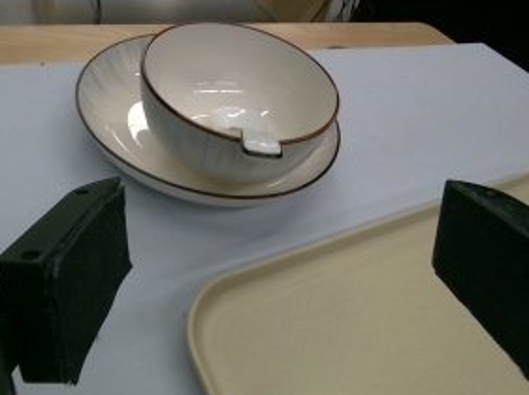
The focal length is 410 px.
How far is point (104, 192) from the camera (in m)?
0.090
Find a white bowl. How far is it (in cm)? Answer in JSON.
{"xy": [240, 94], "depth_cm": 27.7}
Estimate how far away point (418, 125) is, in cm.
38.5
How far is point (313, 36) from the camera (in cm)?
51.2
